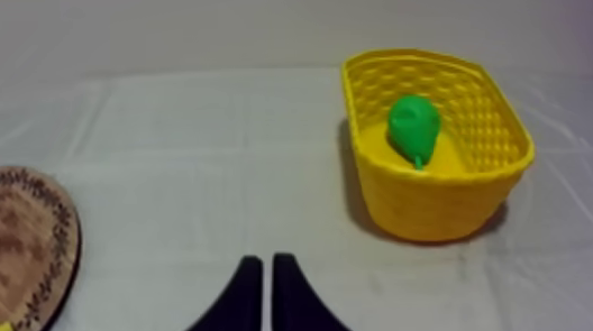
From the camera's viewpoint, the closer of the spot at pixel <74, 320> and the spot at pixel <403, 148> is the spot at pixel <74, 320>.
From the camera's viewpoint, the closer of the spot at pixel <93, 227> and the spot at pixel <391, 92> is the spot at pixel <93, 227>.
From the camera's viewpoint, the closer of the spot at pixel <590, 195> and the spot at pixel <562, 131> is the spot at pixel <590, 195>.
Seen from the camera, the spot at pixel <161, 159> lies at a depth of 0.495 m.
